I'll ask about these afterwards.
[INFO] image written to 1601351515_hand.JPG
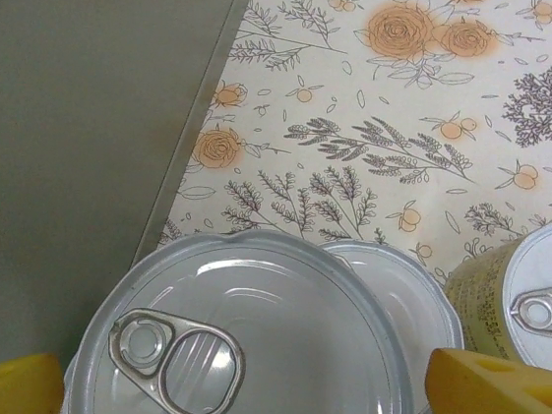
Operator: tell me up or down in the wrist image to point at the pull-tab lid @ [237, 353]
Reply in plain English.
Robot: Up, toward the pull-tab lid @ [237, 353].
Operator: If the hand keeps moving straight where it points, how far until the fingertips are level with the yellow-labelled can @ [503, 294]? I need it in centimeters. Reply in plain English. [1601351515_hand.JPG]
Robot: Something like 4.7 cm.
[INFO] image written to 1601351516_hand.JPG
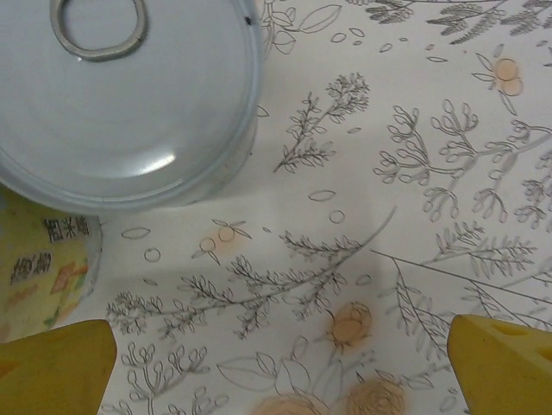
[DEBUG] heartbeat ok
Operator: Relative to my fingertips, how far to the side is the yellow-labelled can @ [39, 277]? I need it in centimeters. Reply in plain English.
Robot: Roughly 7.3 cm to the left.
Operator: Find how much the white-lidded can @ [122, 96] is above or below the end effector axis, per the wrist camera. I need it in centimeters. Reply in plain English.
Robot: The white-lidded can @ [122, 96] is 6.2 cm up.
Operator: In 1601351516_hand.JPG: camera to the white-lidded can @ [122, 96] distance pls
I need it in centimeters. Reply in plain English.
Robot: It's about 7.8 cm away.
